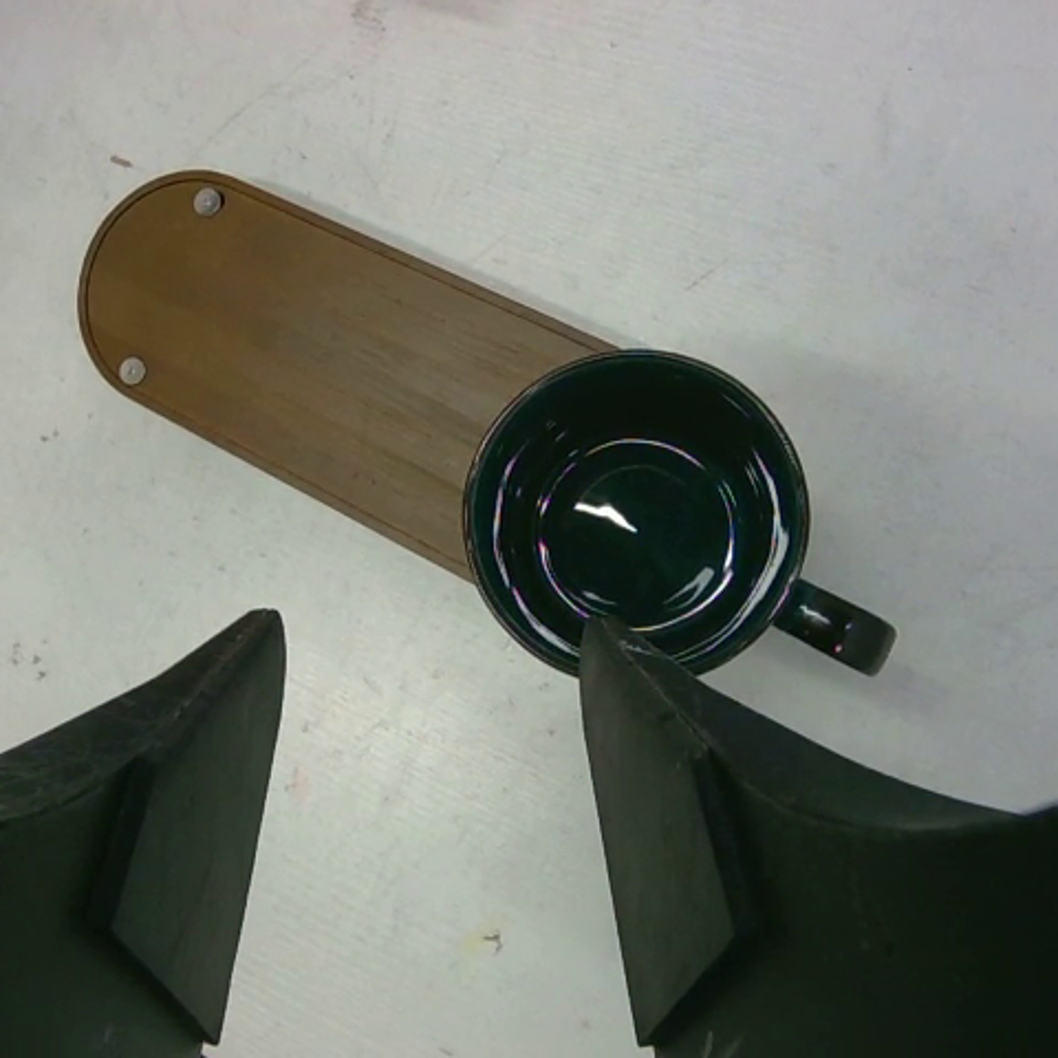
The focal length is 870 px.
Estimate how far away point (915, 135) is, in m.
0.32
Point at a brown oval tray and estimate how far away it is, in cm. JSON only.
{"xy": [353, 369], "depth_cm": 33.4}
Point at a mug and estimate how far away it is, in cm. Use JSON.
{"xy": [638, 486], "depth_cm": 30.0}
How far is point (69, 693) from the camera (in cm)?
38.9
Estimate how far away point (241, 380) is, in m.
0.35
